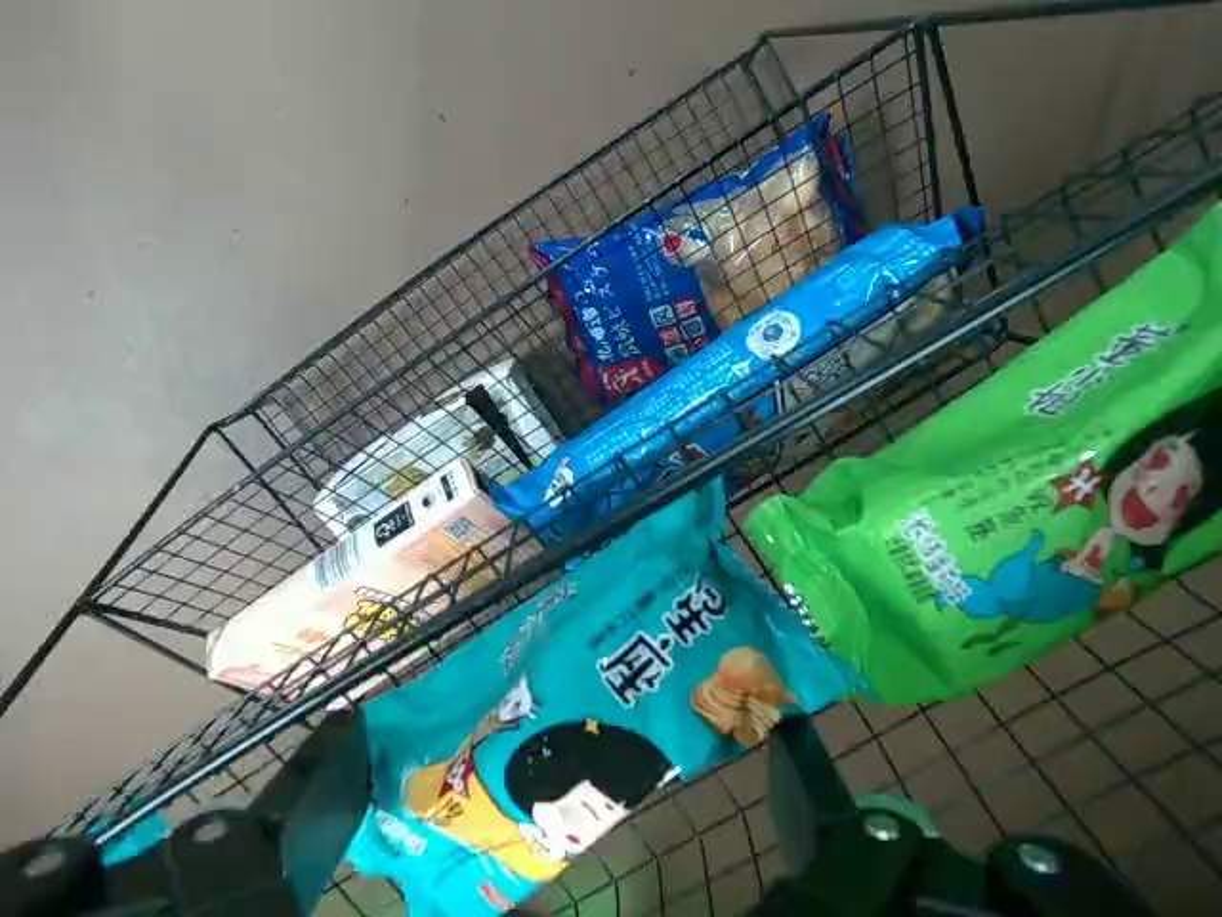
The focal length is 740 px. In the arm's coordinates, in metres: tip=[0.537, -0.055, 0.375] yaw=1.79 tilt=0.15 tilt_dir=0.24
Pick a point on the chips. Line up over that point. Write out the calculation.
Chips: pixel (571, 698)
Going straight down, the gripper lands at: (572, 720)
Gap right in the image ≈ 0.002 m
Gap up in the image ≈ 0.016 m
Image right, in the arm's axes = (cos(yaw), sin(yaw)) = (cos(1.79), sin(1.79)) = (-0.217, 0.976)
Image up, in the arm's axes = (-sin(yaw), cos(yaw)) = (-0.976, -0.217)
Move = gap right · image right + gap up · image up = 0.002 · (-0.217, 0.976) + 0.016 · (-0.976, -0.217) = (-0.016, -0.002) m
New position = tip + move = (0.537, -0.055) + (-0.016, -0.002) = (0.521, -0.057) m
Distance to move = √((-0.016)² + (-0.002)²) = 0.016 m
Lined up already (within 0.02 m)? 0.016 < 0.02, so yes
